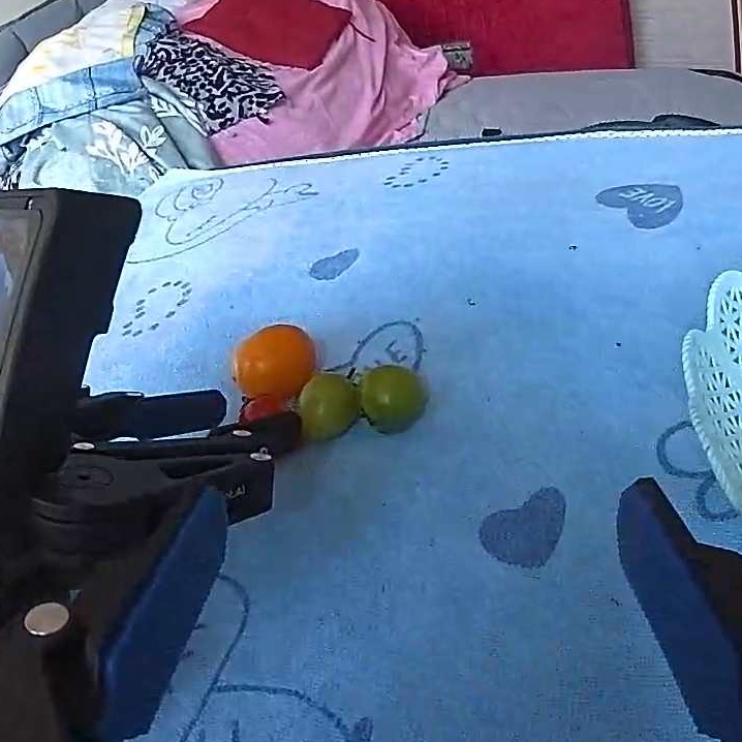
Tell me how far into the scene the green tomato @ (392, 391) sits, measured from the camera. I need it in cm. It's roughly 27.6 centimeters from the lens.
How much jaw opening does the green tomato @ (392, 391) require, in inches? Somewhere near 1.2 inches.
